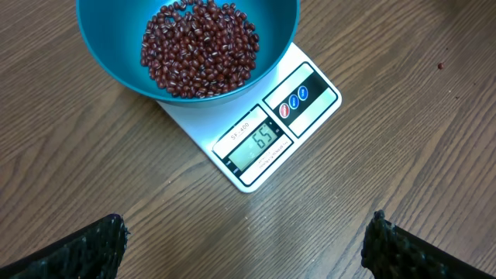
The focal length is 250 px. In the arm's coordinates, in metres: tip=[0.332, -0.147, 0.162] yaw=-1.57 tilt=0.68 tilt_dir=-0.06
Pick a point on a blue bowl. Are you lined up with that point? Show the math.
Blue bowl: pixel (112, 19)
Where the gripper would land if lowered straight down: (238, 208)
Offset right in the image ≈ -0.113 m
Offset up in the image ≈ 0.158 m
Image right, in the arm's axes = (cos(yaw), sin(yaw)) = (cos(-1.57), sin(-1.57)) = (0.001, -1.000)
Image up, in the arm's axes = (-sin(yaw), cos(yaw)) = (1.000, 0.001)
Move = offset right × image right + offset up × image up = -0.113 × (0.001, -1.000) + 0.158 × (1.000, 0.001) = (0.158, 0.113) m
Target = tip + move = (0.332, -0.147) + (0.158, 0.113) = (0.490, -0.034) m
Length of the move = √(0.158² + 0.113²) = 0.194 m
Lined up (within 0.02 m)? 0.194 ≥ 0.02, so no
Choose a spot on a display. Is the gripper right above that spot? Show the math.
Display: pixel (257, 142)
Where the gripper would land if lowered straight down: (238, 208)
Offset right in the image ≈ 0.017 m
Offset up in the image ≈ 0.066 m
Image right, in the arm's axes = (cos(yaw), sin(yaw)) = (cos(-1.57), sin(-1.57)) = (0.001, -1.000)
Image up, in the arm's axes = (-sin(yaw), cos(yaw)) = (1.000, 0.001)
Move = offset right × image right + offset up × image up = 0.017 × (0.001, -1.000) + 0.066 × (1.000, 0.001) = (0.066, -0.017) m
Target = tip + move = (0.332, -0.147) + (0.066, -0.017) = (0.398, -0.164) m
Length of the move = √(0.066² + (-0.017)²) = 0.068 m
Lined up (within 0.02 m)? 0.068 ≥ 0.02, so no
